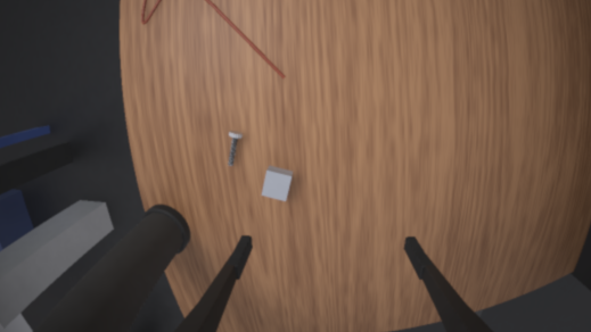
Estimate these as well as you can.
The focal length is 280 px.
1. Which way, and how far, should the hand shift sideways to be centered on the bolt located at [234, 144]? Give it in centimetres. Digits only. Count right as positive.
-12
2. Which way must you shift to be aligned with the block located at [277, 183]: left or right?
left
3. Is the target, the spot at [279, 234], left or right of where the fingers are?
left
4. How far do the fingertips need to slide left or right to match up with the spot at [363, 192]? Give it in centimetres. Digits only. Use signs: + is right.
6
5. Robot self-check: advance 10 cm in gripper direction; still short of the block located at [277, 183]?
yes
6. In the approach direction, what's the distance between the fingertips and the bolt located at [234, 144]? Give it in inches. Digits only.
9
